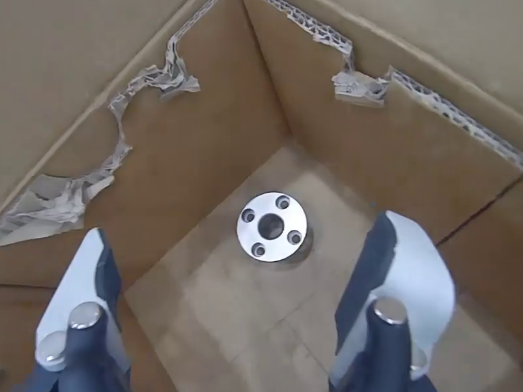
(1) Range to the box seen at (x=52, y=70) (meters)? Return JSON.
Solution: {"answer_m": 0.143}
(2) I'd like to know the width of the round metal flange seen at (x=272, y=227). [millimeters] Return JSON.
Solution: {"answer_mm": 53}
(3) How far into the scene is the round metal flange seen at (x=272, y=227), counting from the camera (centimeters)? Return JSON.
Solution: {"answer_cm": 25.1}
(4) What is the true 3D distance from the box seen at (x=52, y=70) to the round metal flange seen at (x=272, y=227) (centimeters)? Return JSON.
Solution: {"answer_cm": 17.3}
